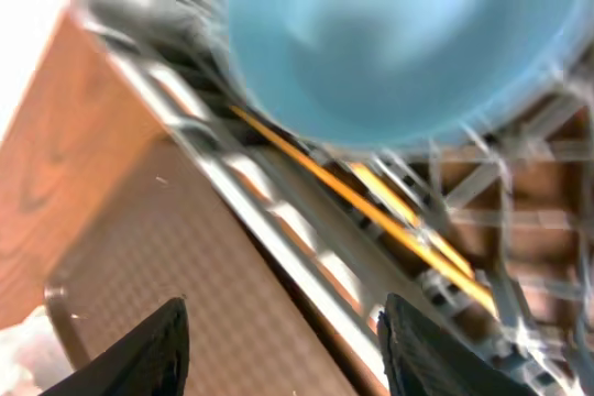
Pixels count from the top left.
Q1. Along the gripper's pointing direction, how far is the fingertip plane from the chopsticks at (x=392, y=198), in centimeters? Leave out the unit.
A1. 13.8

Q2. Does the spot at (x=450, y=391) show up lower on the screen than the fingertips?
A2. yes

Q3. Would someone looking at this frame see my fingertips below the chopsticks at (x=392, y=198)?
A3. yes

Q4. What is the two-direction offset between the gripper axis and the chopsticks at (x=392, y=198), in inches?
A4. right: 2.9, down: 1.0

